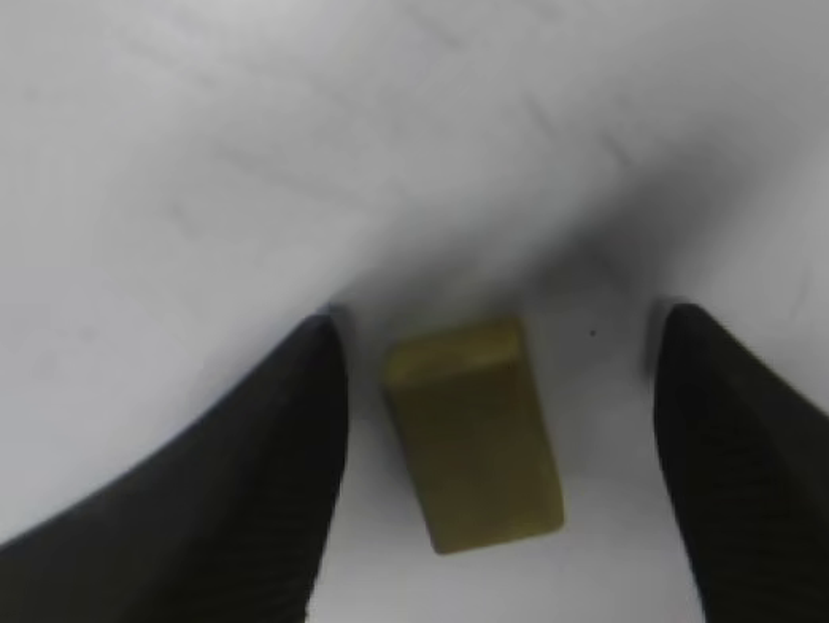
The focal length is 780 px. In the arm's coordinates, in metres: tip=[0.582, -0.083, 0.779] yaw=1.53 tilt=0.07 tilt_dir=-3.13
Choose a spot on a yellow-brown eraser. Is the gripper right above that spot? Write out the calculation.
Yellow-brown eraser: pixel (474, 431)
Where the gripper would land: (505, 376)
Gap right in the picture ≈ -0.005 m
Gap up in the picture ≈ -0.005 m
Picture right, in the arm's axes = (cos(yaw), sin(yaw)) = (cos(1.53), sin(1.53)) = (0.041, 0.999)
Picture up, in the arm's axes = (-sin(yaw), cos(yaw)) = (-0.999, 0.041)
Move = gap right * picture right + gap up * picture up = -0.005 * (0.041, 0.999) + (-0.005) * (-0.999, 0.041) = (0.005, -0.005) m
Target = tip + move = (0.582, -0.083) + (0.005, -0.005) = (0.587, -0.088) m
Distance to move = sqrt(0.005^2 + (-0.005)^2) = 0.007 m
Lined up (within 0.02 m)? 0.007 < 0.02, so yes
